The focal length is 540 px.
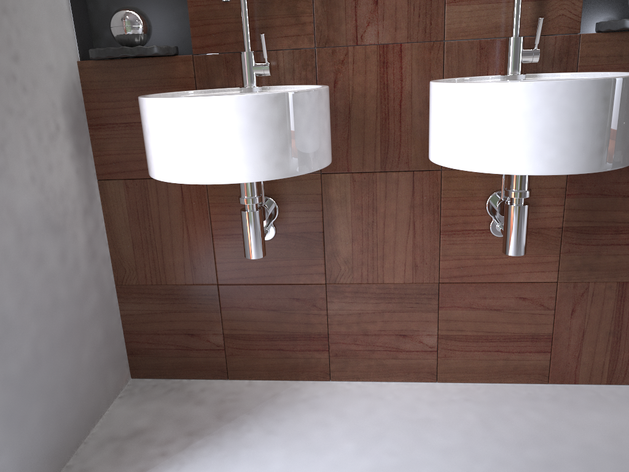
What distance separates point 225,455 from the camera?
1353mm

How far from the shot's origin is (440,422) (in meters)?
1.44

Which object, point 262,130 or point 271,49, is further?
point 271,49

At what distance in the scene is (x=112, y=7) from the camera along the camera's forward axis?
149 centimetres

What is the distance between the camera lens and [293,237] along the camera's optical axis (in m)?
1.51

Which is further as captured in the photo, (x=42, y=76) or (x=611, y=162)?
(x=42, y=76)

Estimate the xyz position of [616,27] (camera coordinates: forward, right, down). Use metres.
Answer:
(1.23, 0.68, -0.47)

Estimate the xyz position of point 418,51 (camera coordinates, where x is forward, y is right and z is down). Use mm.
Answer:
(1338, 254, -452)

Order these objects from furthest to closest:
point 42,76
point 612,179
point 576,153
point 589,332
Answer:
1. point 589,332
2. point 612,179
3. point 42,76
4. point 576,153

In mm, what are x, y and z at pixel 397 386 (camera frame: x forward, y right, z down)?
(1602, 245, 443)

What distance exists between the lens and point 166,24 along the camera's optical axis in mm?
1489

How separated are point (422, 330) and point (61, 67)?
1186 mm

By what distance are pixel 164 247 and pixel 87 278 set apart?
0.72 feet

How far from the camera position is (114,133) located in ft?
4.85

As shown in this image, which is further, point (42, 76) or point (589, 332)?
point (589, 332)

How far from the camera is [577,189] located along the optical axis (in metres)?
1.40

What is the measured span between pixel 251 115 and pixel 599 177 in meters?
0.92

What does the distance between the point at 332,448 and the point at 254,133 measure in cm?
81

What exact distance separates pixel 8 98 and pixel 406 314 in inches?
44.2

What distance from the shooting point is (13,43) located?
1178mm

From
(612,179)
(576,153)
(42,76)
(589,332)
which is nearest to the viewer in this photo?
(576,153)

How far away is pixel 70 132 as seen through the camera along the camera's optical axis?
1.39m

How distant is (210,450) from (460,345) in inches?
29.3
